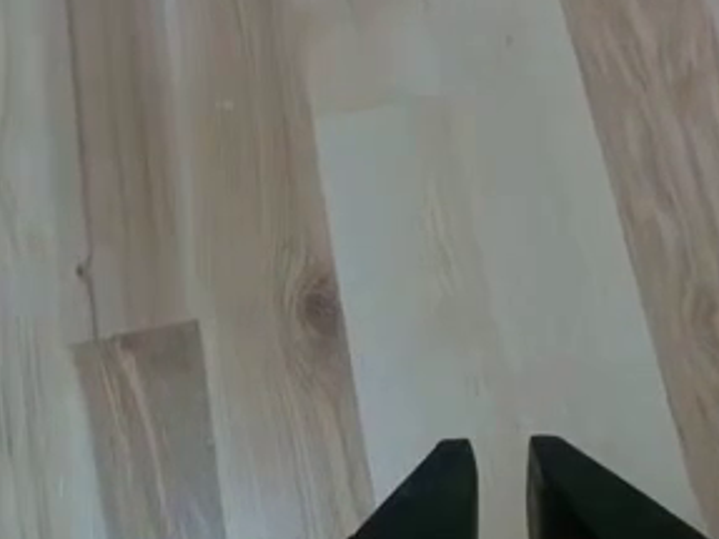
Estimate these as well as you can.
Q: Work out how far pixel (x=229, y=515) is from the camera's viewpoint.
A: roughly 23.1 centimetres
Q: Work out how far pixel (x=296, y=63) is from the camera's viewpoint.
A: roughly 27.7 centimetres
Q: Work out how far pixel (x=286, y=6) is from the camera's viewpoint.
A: roughly 28.5 centimetres
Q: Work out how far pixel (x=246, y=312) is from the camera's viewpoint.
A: roughly 25.1 centimetres
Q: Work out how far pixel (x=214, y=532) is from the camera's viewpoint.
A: roughly 23.0 centimetres
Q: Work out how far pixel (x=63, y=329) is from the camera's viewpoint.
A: roughly 25.7 centimetres
